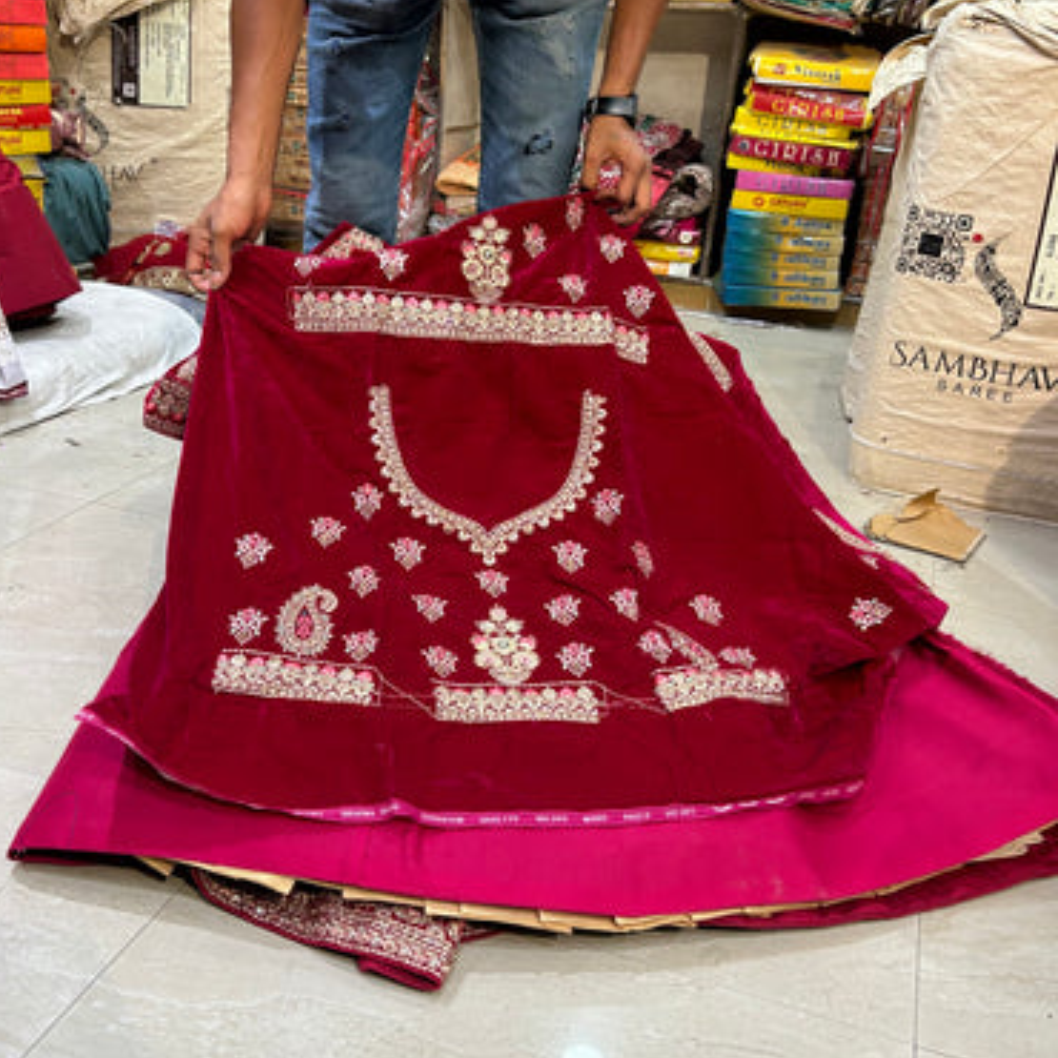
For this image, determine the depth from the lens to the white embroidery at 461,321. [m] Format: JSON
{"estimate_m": 2.071}

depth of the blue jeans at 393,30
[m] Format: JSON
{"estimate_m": 2.236}

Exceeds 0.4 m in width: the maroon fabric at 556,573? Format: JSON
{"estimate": true}

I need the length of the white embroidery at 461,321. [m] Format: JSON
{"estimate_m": 0.430}

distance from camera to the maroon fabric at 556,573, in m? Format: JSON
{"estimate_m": 2.026}

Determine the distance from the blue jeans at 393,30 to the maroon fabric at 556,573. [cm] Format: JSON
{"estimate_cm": 75.4}

